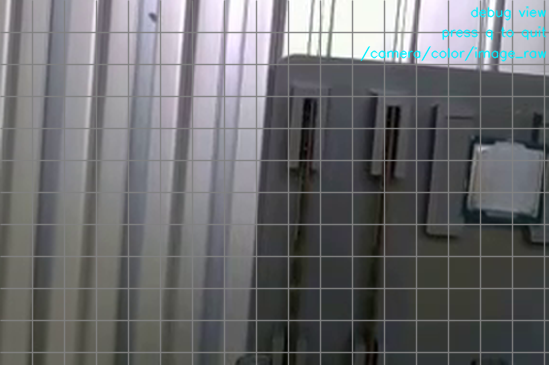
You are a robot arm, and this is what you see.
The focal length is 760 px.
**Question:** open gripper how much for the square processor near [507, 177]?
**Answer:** 3.3 cm

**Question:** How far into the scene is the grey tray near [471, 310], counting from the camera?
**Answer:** 35.0 cm

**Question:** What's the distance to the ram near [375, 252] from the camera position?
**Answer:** 34.5 cm

